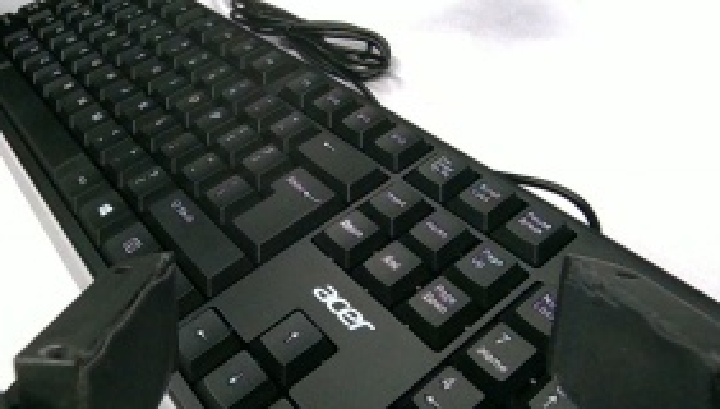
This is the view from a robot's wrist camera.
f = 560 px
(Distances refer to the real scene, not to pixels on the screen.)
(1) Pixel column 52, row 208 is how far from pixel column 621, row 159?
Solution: ~22.1 centimeters.
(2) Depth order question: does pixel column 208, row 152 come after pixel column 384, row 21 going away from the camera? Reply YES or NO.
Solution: NO.
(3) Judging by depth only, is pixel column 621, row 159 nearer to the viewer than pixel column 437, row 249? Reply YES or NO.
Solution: NO.
